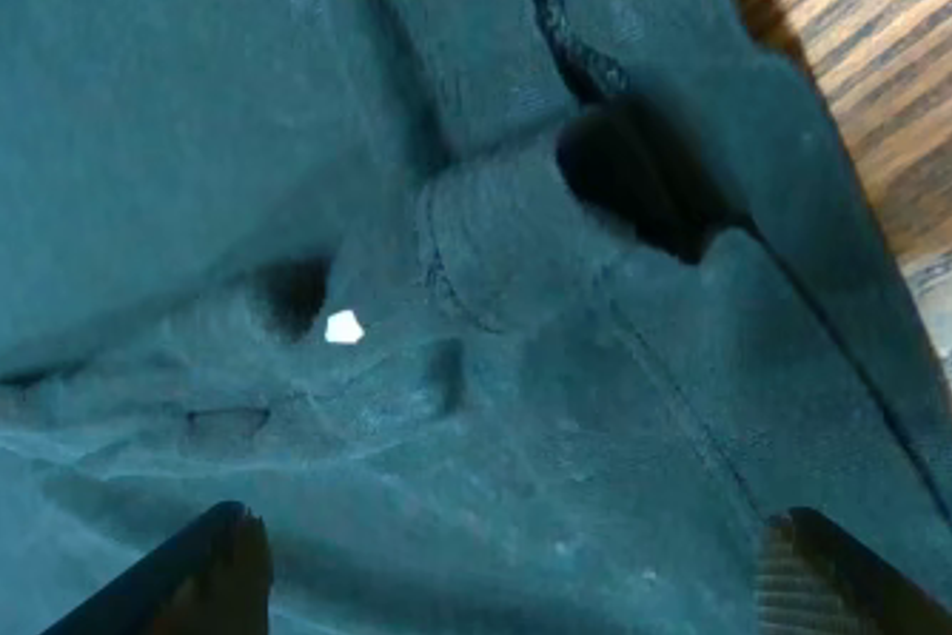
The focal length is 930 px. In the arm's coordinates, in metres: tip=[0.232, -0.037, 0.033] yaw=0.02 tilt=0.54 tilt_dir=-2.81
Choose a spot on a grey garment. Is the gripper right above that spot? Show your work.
Grey garment: at (180, 29)
Spot straight below the gripper: (660, 330)
Error right in the image ≈ -0.091 m
Error up in the image ≈ 0.023 m
Image right, in the arm's axes = (cos(yaw), sin(yaw)) = (cos(0.02), sin(0.02)) = (1.000, 0.020)
Image up, in the arm's axes = (-sin(yaw), cos(yaw)) = (-0.020, 1.000)
Move = error right * image right + error up * image up = -0.091 * (1.000, 0.020) + 0.023 * (-0.020, 1.000) = (-0.091, 0.021) m
New position = tip + move = (0.232, -0.037) + (-0.091, 0.021) = (0.141, -0.016) m
Length of the move = sqrt((-0.091)^2 + 0.021^2) = 0.093 m
Lined up (within 0.02 m)? 0.093 >= 0.02, so no
